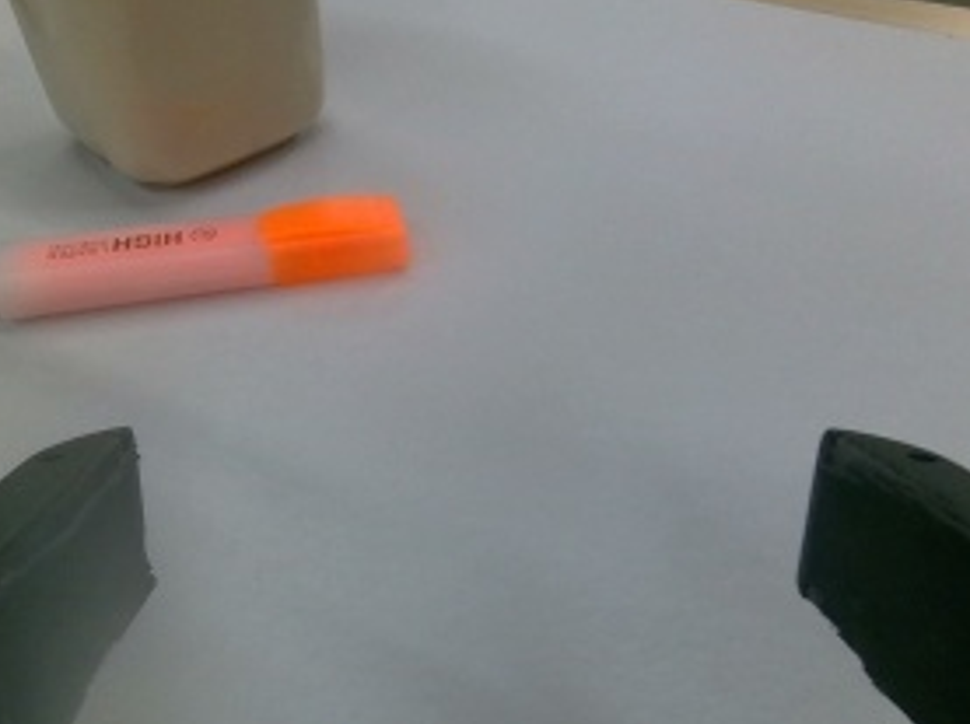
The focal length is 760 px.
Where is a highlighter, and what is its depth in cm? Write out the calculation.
Location: (190, 260)
Edges: (185, 223), (195, 296)
Size in the image = sqrt((195 - 185)^2 + (296 - 223)^2) = 74 px
Physical size ≈ 2.2 cm
Depth = focal length * physical size / size in the image = 760 * 2.2 / 74 = 22.6 cm
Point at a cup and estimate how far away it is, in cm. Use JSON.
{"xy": [173, 82], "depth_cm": 22.5}
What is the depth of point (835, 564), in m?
0.09
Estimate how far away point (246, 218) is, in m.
0.22
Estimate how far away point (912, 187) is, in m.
0.24
